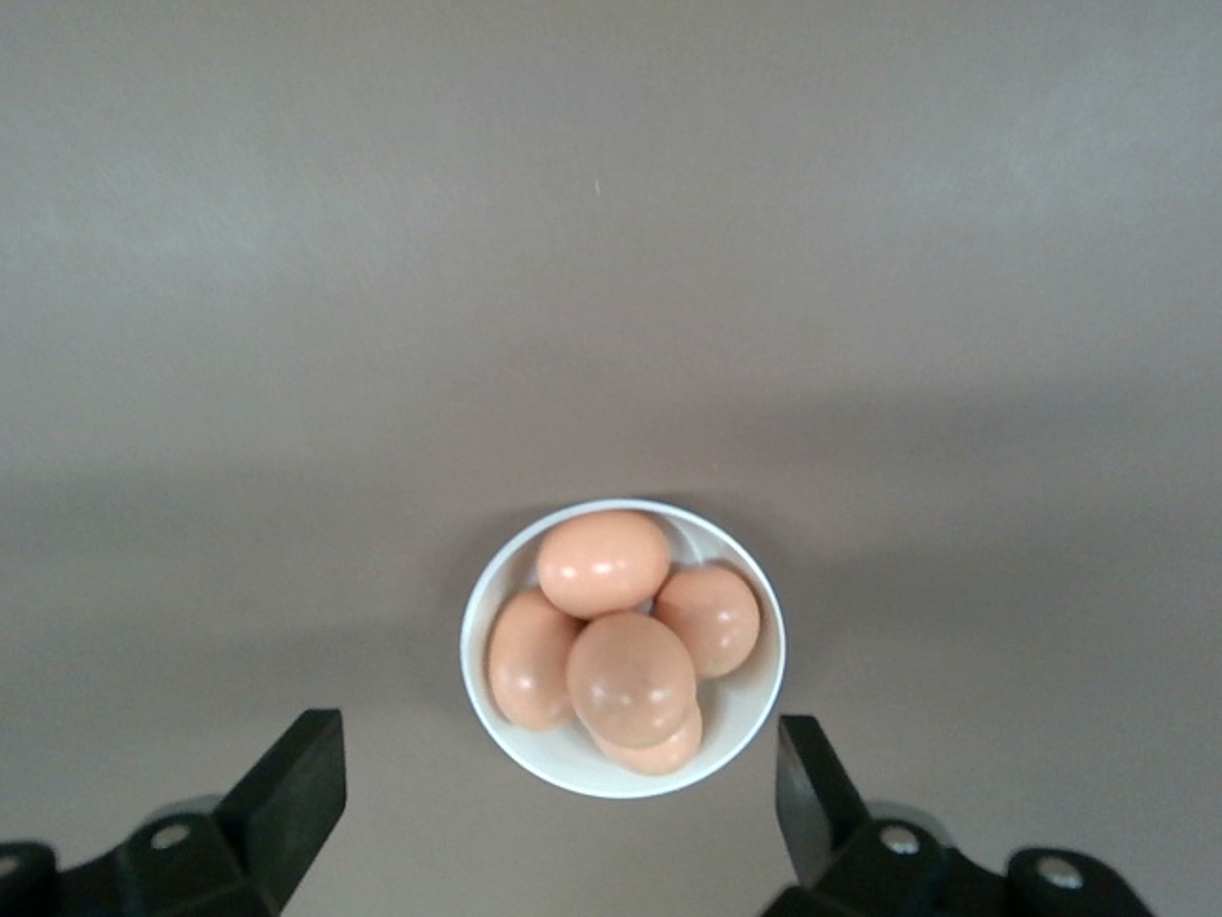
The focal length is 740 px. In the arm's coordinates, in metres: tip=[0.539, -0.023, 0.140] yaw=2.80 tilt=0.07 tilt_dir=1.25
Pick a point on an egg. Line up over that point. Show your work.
Egg: at (604, 562)
Where the gripper would land: (581, 577)
Gap right in the image ≈ 0.009 m
Gap up in the image ≈ 0.004 m
Image right, in the arm's axes = (cos(yaw), sin(yaw)) = (cos(2.80), sin(2.80)) = (-0.942, 0.335)
Image up, in the arm's axes = (-sin(yaw), cos(yaw)) = (-0.335, -0.942)
Move = gap right · image right + gap up · image up = 0.009 · (-0.942, 0.335) + 0.004 · (-0.335, -0.942) = (-0.010, -0.001) m
New position = tip + move = (0.539, -0.023) + (-0.010, -0.001) = (0.529, -0.024) m
Length of the move = √((-0.010)² + (-0.001)²) = 0.010 m
Lined up to begin with (within 0.02 m)? 0.010 < 0.02, so yes
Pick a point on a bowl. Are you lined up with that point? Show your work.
Bowl: at (562, 755)
Where the gripper would land: (581, 577)
Gap right in the image ≈ -0.009 m
Gap up in the image ≈ -0.076 m
Image right, in the arm's axes = (cos(yaw), sin(yaw)) = (cos(2.80), sin(2.80)) = (-0.942, 0.335)
Image up, in the arm's axes = (-sin(yaw), cos(yaw)) = (-0.335, -0.942)
Move = gap right · image right + gap up · image up = -0.009 · (-0.942, 0.335) + (-0.076) · (-0.335, -0.942) = (0.034, 0.069) m
New position = tip + move = (0.539, -0.023) + (0.034, 0.069) = (0.573, 0.046) m
Length of the move = √(0.034² + 0.069²) = 0.077 m
Lined up (within 0.02 m)? 0.077 ≥ 0.02, so no
